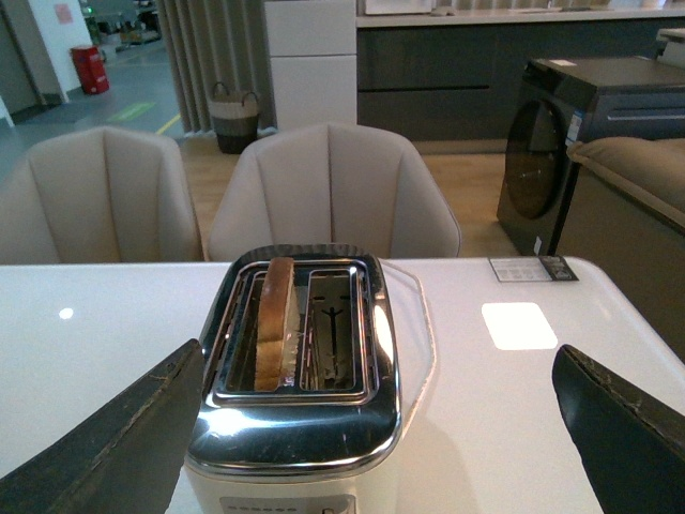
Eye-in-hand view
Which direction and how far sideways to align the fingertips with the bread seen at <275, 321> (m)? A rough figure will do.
Left: 0.06 metres

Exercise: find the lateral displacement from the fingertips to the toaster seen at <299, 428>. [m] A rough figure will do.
Left: 0.04 metres

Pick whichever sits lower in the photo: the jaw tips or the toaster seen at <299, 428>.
The toaster seen at <299, 428>

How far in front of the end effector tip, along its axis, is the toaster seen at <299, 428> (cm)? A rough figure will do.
Approximately 10 centimetres

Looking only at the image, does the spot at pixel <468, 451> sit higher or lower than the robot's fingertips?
Lower

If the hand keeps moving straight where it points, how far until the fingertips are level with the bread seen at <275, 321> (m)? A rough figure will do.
Approximately 0.17 metres

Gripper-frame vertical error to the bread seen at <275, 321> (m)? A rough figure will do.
Down: 0.12 metres

